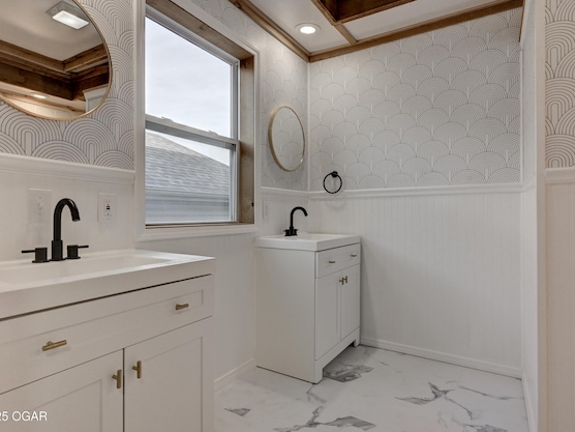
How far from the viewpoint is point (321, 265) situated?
2.19m

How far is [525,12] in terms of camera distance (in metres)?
1.85

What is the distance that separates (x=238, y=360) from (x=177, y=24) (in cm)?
207

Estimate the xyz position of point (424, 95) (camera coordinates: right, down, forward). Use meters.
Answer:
(1.01, -0.88, 2.53)

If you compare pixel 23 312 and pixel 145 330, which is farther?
pixel 145 330

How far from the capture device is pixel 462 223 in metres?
2.41

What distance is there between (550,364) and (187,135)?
2140 millimetres

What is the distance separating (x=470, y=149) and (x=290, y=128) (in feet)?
4.36

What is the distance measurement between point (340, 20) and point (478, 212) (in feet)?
5.46

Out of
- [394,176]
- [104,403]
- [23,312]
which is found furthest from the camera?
[394,176]

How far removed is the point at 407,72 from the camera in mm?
2593

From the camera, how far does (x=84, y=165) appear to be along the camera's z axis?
149 cm

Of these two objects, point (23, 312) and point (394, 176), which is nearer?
point (23, 312)

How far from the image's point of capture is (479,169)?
2.35 meters

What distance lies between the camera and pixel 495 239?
2304mm

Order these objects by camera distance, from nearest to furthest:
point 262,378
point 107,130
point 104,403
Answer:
point 104,403
point 107,130
point 262,378

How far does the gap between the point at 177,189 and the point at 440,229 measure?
1814mm

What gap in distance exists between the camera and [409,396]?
78.3 inches

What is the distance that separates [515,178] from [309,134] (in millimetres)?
1604

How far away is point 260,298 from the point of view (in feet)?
7.87

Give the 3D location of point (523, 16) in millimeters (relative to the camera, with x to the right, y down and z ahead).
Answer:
(1365, -1152, 1967)

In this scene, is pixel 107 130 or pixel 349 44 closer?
pixel 107 130

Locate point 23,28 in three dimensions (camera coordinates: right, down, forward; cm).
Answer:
(-99, -70, 136)
